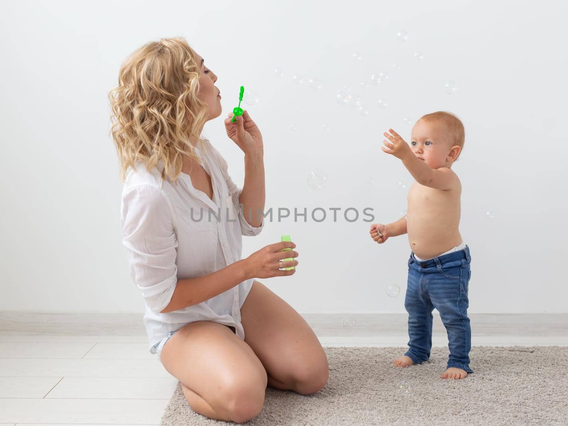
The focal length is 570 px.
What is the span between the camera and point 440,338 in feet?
7.50

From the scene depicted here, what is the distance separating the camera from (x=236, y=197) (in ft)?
6.16

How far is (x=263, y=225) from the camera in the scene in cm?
190

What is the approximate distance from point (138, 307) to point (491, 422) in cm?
143

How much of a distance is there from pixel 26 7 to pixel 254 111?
95 centimetres

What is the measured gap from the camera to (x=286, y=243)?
1.55 m

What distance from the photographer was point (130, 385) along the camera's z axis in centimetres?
183

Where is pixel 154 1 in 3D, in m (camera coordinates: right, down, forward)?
(-0.49, -0.80, 2.17)

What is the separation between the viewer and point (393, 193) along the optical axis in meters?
2.25

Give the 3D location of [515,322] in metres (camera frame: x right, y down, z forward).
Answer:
(0.94, 0.44, 2.32)

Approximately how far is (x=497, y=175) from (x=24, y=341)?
1966 millimetres

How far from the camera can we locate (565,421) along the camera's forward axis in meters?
1.50

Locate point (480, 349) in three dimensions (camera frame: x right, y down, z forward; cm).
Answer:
(72, 50, 211)

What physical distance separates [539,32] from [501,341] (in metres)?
1.19

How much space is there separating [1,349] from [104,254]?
51 centimetres

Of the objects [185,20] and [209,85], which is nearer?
[209,85]

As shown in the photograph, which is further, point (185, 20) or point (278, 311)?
point (185, 20)

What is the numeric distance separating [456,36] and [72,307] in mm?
1861

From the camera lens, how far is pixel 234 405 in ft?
4.75

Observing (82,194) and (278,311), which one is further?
(82,194)

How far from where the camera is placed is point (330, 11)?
2155 millimetres
